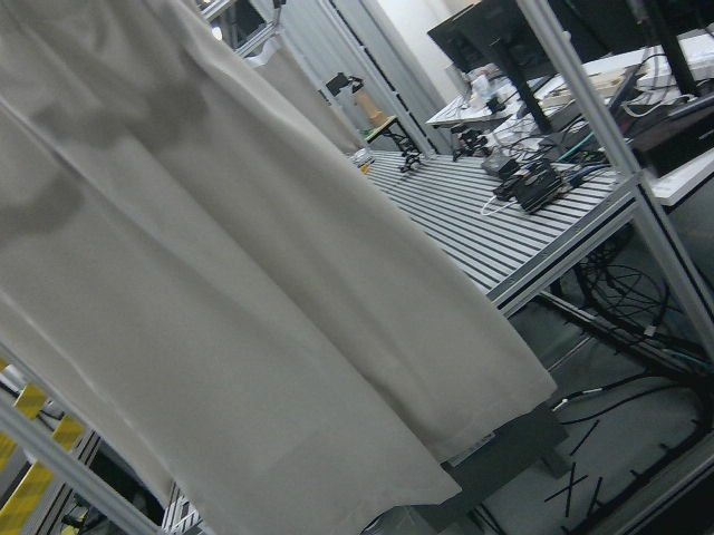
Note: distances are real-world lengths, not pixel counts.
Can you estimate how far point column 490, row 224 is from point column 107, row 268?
795 millimeters

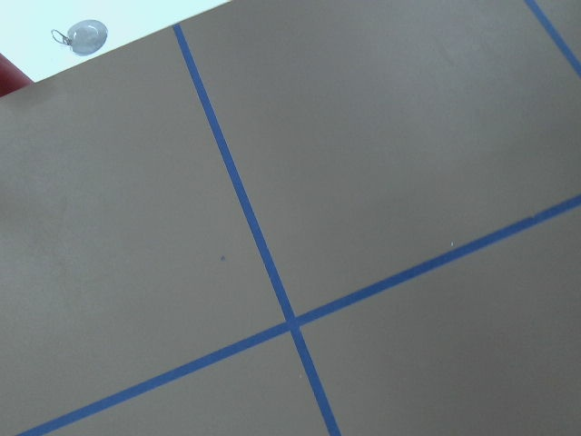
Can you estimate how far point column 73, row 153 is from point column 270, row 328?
312 millimeters

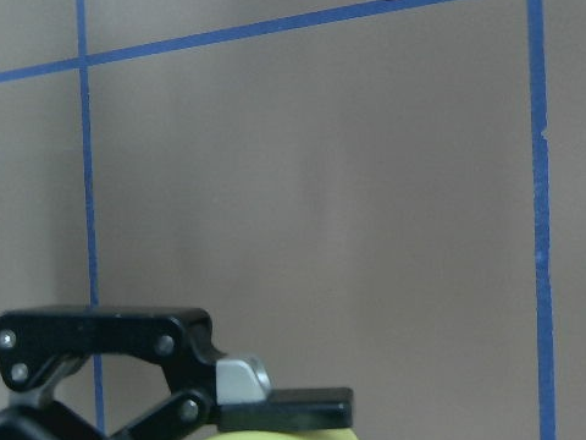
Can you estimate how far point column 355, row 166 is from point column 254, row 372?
267 millimeters

